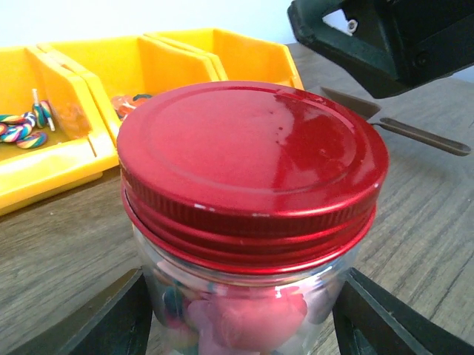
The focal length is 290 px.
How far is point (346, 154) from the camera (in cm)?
6.0
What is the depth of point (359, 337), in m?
0.08
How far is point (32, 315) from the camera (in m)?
0.15
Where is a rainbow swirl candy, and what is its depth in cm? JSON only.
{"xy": [38, 138], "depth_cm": 27.7}
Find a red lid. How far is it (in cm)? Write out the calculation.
Location: (250, 177)
Edges: (122, 166), (379, 189)
Apparent size = √((379 − 122)² + (189 − 166)²) = 258 px
Actual size ≈ 4.9 cm
Distance = focal length × actual size ÷ apparent size = 290 × 4.9 ÷ 258 = 5.5 cm
